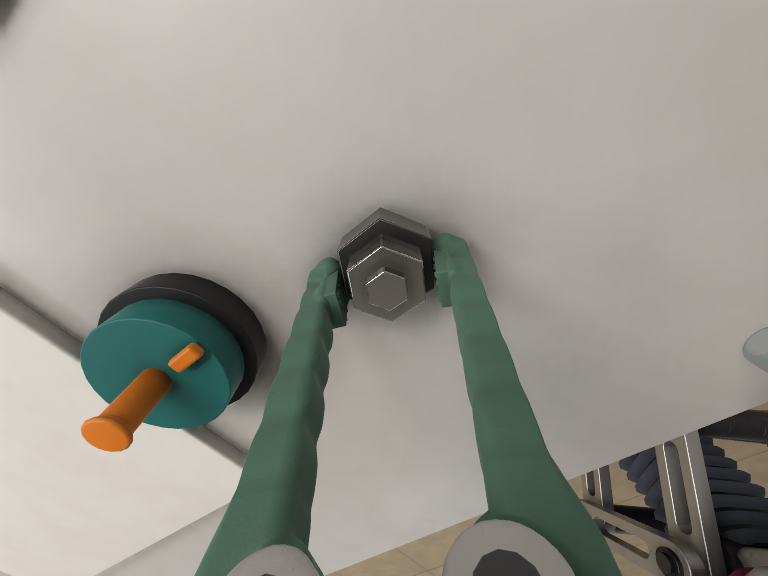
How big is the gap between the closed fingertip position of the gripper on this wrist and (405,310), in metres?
0.035

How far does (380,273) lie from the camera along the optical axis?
0.435 feet

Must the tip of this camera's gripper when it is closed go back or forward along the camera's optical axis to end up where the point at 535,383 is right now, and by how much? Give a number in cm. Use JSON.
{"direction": "forward", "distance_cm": 4.4}

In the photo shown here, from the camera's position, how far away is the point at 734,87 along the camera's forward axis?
140 millimetres

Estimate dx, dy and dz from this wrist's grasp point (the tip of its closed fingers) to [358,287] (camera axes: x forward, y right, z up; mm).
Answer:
(-32, -14, -10)

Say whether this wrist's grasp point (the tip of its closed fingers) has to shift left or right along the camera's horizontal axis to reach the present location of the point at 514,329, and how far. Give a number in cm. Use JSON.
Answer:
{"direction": "right", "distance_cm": 7.8}

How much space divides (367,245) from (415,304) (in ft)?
0.114

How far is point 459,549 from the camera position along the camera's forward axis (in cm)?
4.7

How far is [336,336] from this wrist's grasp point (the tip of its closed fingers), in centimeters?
5.9

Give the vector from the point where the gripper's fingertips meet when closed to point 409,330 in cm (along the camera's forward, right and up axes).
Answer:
(2.6, 1.3, -3.7)

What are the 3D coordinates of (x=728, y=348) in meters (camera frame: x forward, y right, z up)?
(0.203, 0.217, -0.038)

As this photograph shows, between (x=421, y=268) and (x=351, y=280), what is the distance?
0.031 metres

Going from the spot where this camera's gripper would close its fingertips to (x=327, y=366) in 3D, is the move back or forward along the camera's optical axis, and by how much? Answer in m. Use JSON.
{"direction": "back", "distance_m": 0.059}

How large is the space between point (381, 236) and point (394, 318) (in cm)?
3.8

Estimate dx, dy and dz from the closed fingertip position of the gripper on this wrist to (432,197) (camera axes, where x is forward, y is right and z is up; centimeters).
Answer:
(-1.1, 2.2, 3.5)

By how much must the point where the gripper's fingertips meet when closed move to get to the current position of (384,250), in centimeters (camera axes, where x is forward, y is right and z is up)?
(-4.0, -0.3, 0.5)

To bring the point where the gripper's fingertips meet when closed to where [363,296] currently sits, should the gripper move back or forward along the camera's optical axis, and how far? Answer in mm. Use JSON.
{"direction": "back", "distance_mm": 30}

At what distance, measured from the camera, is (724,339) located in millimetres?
200

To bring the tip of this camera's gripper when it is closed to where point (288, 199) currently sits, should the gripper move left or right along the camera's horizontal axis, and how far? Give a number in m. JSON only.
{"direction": "left", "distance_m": 0.051}

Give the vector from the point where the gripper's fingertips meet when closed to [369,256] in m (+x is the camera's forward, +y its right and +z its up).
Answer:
(-0.039, -0.009, 0.003)
